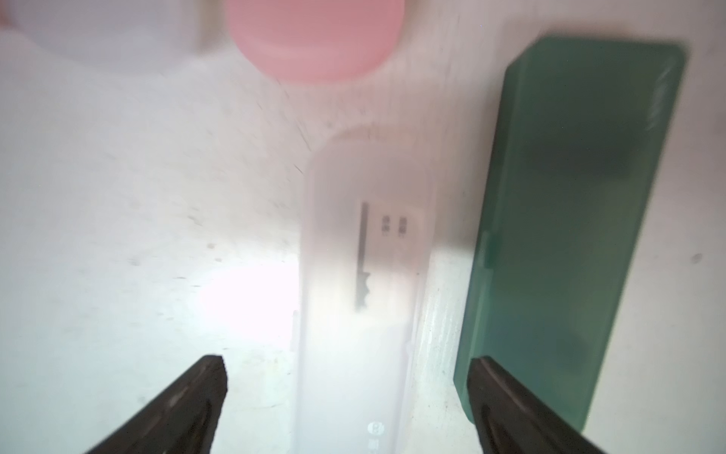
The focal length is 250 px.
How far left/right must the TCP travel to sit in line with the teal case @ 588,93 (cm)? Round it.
11 centimetres right
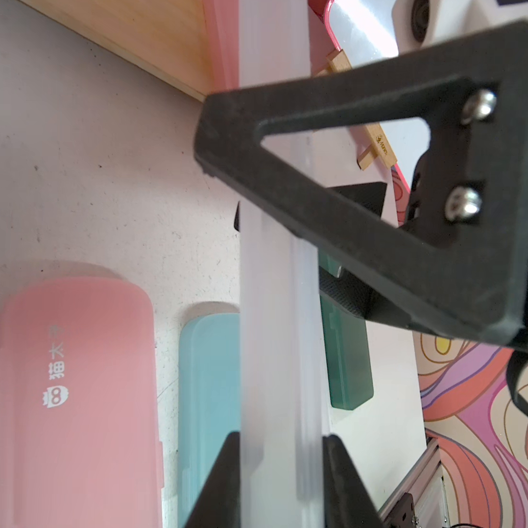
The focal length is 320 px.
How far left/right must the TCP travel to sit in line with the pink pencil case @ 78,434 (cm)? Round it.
11 centimetres left
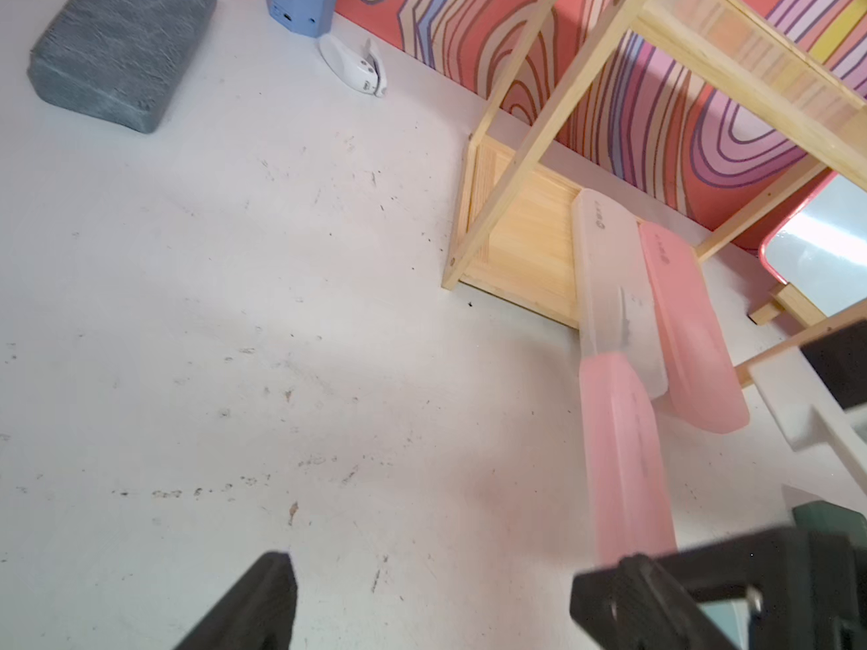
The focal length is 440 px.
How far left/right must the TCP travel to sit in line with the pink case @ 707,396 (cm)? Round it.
21 centimetres right
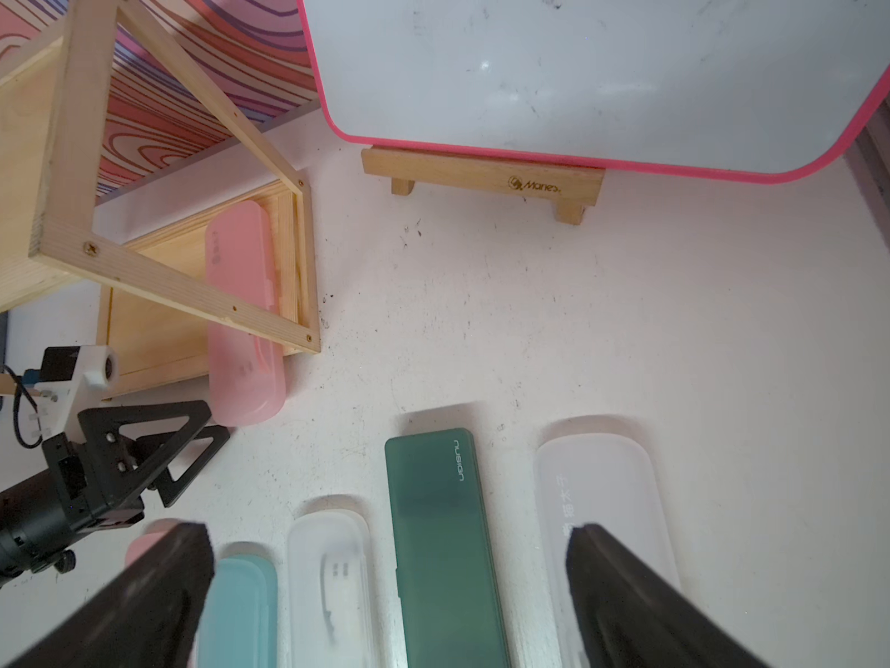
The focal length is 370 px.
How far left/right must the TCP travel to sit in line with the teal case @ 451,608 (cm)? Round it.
4 centimetres right
